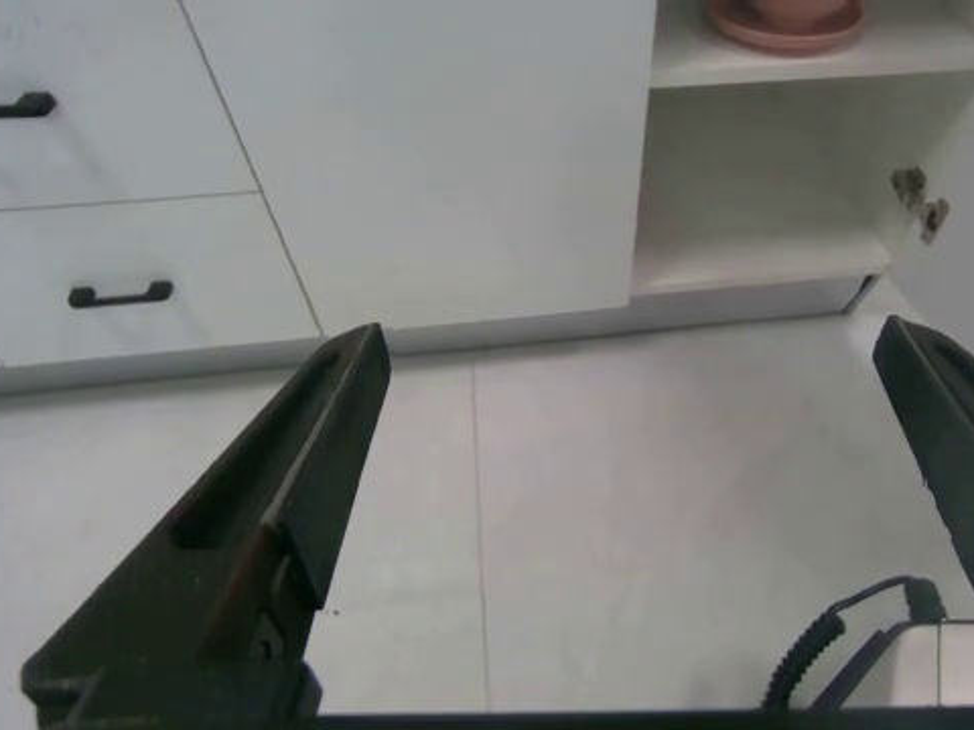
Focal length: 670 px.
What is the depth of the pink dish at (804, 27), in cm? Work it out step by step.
Actual size ≈ 15.1 cm
Opposite edges: (715, 27), (861, 27)
Size in pixels = 861 - 715 = 146 px
Depth = focal length * actual size / size in pixels = 670 * 15.1 / 146 = 69.3 cm
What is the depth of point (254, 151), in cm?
61.6
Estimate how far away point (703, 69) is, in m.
0.66
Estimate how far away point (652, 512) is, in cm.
80.0
